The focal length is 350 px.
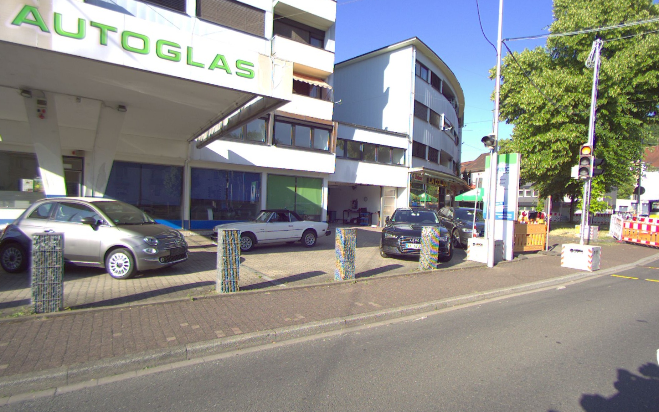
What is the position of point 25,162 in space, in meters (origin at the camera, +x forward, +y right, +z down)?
(17.05, -14.59, -2.02)

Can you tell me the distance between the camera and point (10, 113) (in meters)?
11.8

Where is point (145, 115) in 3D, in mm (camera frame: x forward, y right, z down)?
(11224, -5824, -2753)

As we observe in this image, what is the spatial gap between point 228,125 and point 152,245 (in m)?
4.94

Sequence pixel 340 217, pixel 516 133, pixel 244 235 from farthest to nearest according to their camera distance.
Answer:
pixel 340 217 → pixel 516 133 → pixel 244 235

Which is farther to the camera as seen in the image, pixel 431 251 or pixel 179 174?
pixel 179 174

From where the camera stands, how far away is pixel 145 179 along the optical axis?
50.1 ft

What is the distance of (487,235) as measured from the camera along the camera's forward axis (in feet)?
29.7

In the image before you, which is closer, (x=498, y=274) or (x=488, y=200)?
(x=498, y=274)

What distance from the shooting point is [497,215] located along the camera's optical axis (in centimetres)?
1048

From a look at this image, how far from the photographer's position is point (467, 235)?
40.3ft

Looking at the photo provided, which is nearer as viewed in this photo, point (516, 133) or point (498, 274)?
point (498, 274)

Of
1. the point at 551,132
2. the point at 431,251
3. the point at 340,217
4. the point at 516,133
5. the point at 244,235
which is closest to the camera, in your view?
the point at 431,251

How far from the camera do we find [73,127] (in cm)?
1328

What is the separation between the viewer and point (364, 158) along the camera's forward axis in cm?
2165

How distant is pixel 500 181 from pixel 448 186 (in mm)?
21891

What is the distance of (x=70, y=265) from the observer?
7.59 meters

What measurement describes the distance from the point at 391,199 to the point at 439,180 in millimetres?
6358

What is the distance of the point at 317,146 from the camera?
20337mm

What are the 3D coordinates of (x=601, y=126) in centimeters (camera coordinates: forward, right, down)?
(1723, 1346, -376)

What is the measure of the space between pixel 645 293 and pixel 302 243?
29.4ft

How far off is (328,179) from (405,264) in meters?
15.0

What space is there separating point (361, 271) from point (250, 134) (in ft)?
44.3
